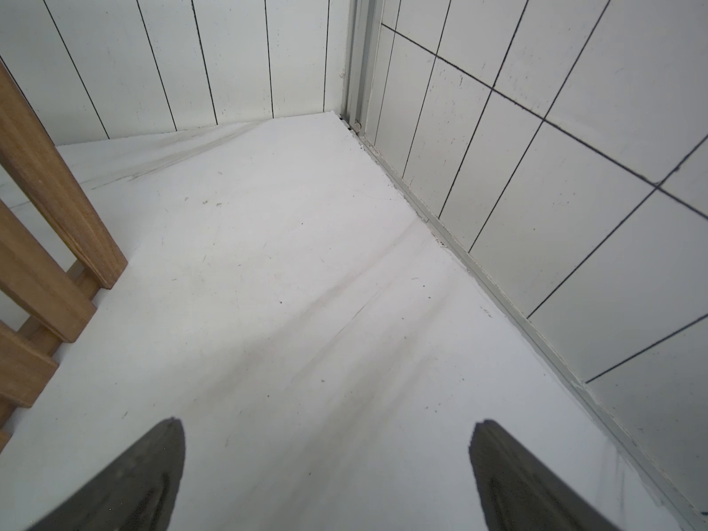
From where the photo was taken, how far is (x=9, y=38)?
250 mm

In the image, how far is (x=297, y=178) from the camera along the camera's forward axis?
1.044ft

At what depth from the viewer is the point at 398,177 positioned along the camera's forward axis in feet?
1.312

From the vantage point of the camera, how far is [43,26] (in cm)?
25.4

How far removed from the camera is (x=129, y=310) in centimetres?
19.1

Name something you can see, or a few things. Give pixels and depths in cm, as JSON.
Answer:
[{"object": "brown slatted shelf rack", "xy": [7, 151], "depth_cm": 12.2}]

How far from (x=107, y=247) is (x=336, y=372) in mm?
172

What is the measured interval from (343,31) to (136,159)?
29.1 centimetres

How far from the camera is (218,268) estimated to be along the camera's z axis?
22.4cm

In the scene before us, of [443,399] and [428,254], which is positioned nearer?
[443,399]

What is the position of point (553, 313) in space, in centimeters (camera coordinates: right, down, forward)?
(17.6, 3.9, 27.9)

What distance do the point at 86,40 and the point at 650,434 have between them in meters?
0.584

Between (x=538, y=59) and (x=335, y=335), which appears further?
(x=538, y=59)

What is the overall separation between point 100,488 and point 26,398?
14.9 centimetres

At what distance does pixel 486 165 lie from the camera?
11.80 inches

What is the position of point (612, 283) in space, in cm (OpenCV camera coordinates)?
(19.0, 1.2, 23.7)

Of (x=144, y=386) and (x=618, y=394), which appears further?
(x=618, y=394)

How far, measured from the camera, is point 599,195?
22.9cm
